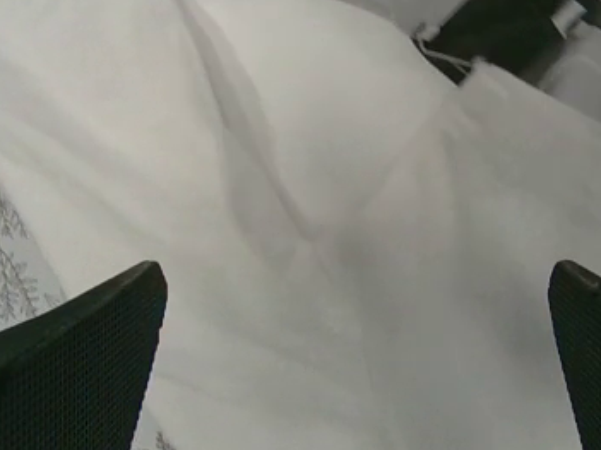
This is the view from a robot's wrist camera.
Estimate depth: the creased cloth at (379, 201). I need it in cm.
20.8 centimeters.
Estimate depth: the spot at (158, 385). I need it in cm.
26.2 centimeters.
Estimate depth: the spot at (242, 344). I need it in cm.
24.1 centimeters.
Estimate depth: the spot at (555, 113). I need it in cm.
18.0 centimeters.
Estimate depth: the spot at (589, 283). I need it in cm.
12.5 centimeters.
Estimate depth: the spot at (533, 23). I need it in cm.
17.9 centimeters.
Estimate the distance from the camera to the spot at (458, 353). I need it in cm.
20.3 centimeters.
